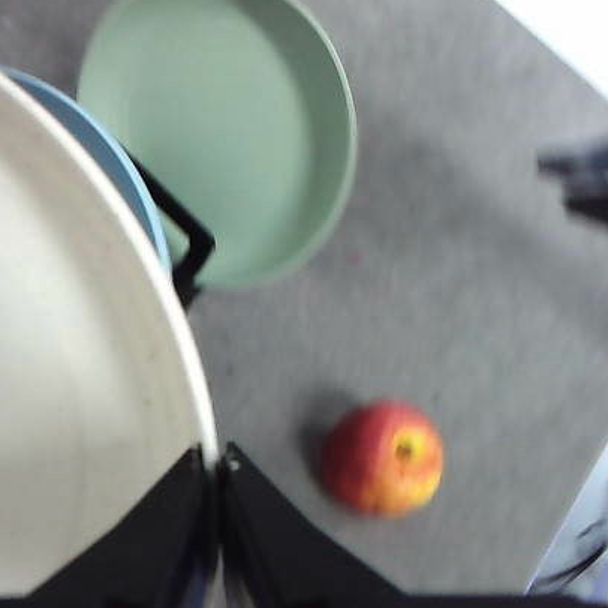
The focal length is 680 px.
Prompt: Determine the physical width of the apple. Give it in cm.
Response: 8 cm.

